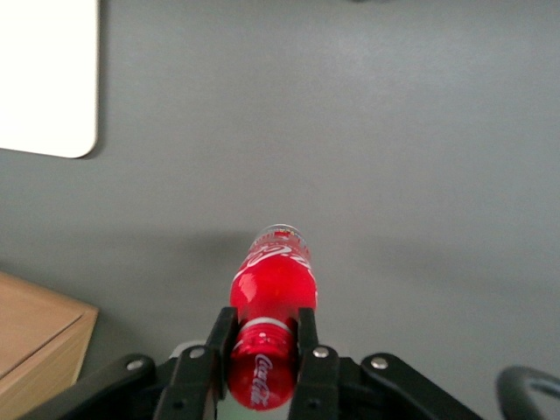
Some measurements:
**Question:** What distance separates the surface at <481, 228> from the camera? Measure in mm. Leave out the unit.
**Answer:** 488

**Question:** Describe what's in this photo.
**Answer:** A black gripper is closed around a red bottle with white lettering over a plain grey surface, with a wooden object at lower left and a white panel at upper left.

**Question:** Could you estimate how far the bottle at <271, 288> is from the camera? Measure in mm. Leave out the unit.
**Answer:** 161

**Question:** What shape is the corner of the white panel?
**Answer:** Rounded

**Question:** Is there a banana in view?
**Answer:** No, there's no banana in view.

**Question:** In this image, which is closer: the surface at <368, 364> or the point at <47, 79>?
**Answer:** surface at <368, 364>

